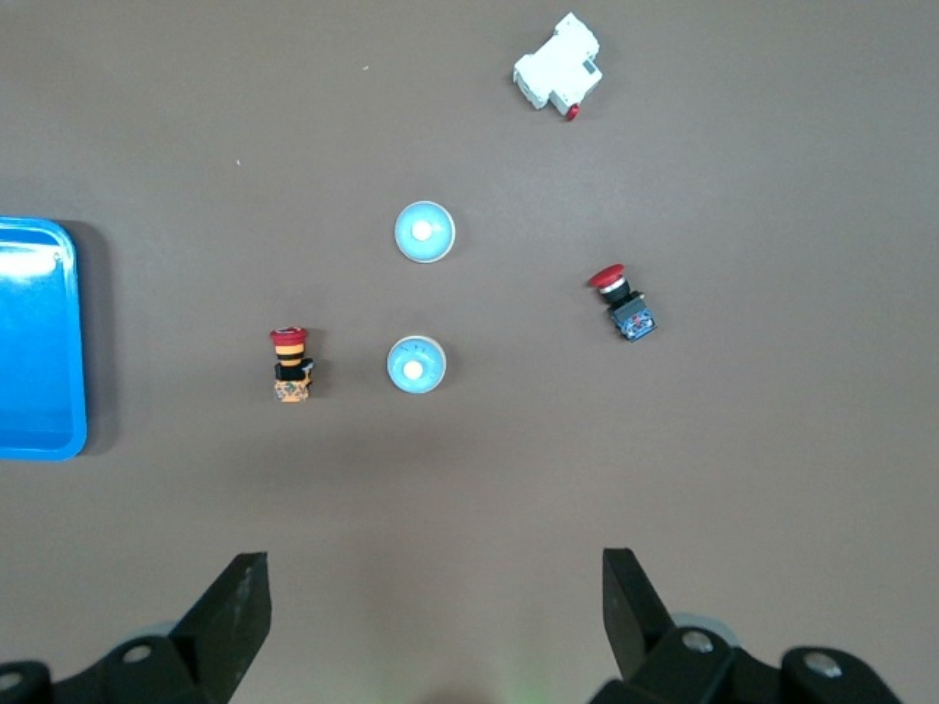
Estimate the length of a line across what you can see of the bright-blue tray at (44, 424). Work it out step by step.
Actual size ≈ 26.1 cm
Edges: (43, 220), (43, 459)
Size in the image = 459 − 220 = 239 px
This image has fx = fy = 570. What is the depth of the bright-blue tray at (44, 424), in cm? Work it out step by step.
Distance from the camera = focal length × actual size ÷ size in the image = 570 × 26.1 ÷ 239 = 62.2 cm
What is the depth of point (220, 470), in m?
0.66
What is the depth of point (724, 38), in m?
0.57
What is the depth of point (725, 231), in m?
0.60
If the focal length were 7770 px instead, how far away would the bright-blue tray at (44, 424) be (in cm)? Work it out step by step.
Distance from the camera = focal length × actual size ÷ size in the image = 7770 × 26.1 ÷ 239 = 848.5 cm
